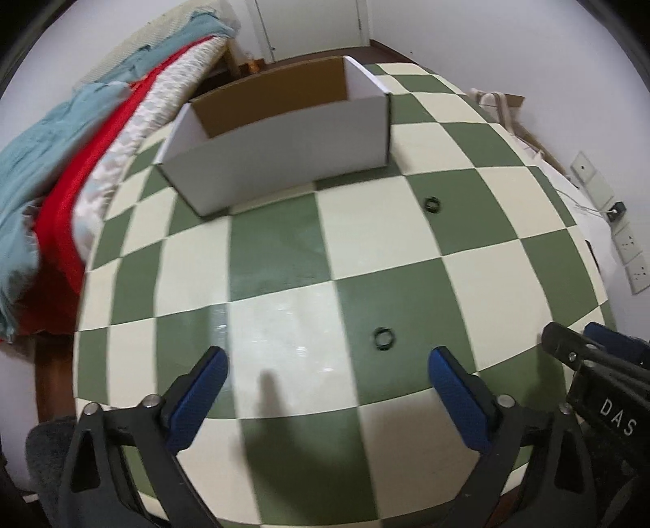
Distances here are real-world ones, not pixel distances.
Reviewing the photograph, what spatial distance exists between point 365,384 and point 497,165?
0.756ft

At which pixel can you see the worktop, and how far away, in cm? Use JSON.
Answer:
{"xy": [280, 252], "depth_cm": 17.5}

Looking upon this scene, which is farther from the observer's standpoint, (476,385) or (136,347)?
(136,347)

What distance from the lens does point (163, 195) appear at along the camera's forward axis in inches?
9.14

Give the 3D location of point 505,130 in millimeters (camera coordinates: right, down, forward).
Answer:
(219, -178, 208)

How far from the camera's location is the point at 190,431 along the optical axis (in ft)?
0.22

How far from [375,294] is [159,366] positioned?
168 millimetres

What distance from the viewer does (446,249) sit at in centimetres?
15.8

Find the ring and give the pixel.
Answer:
(384,338)

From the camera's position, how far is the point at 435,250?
0.16 meters

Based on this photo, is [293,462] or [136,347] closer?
[293,462]

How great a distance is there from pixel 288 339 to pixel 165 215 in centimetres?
19.1

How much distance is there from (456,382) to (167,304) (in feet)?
0.66

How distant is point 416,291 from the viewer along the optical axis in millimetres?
149

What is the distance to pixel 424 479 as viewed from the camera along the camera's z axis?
10.1 cm

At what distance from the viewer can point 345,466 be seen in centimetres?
11.2

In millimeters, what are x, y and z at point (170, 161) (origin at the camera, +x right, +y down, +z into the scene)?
(-114, -83, 141)

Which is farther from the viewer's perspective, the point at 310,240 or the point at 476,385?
the point at 310,240

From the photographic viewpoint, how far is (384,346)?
0.14 m
